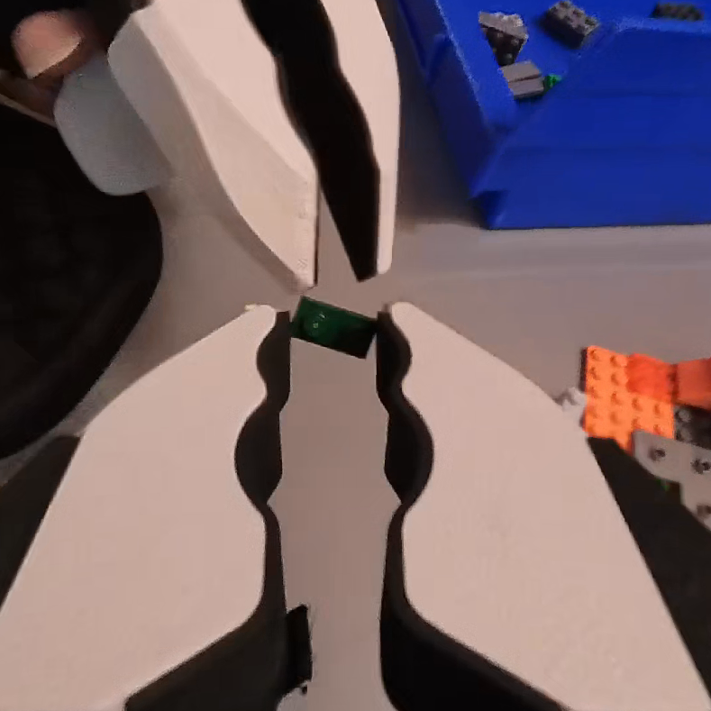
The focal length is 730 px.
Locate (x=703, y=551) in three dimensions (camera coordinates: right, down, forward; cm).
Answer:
(3.7, 2.1, 8.0)

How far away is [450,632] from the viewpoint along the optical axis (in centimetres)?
7.0

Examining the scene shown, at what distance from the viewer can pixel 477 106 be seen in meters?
0.257

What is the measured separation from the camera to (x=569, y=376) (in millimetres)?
266

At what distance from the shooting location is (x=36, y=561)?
0.076 metres

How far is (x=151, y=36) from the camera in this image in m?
0.123

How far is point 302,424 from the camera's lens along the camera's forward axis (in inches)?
9.09

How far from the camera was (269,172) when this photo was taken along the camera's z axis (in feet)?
0.435

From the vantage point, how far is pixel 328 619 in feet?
0.661

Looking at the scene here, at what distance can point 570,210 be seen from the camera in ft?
0.956
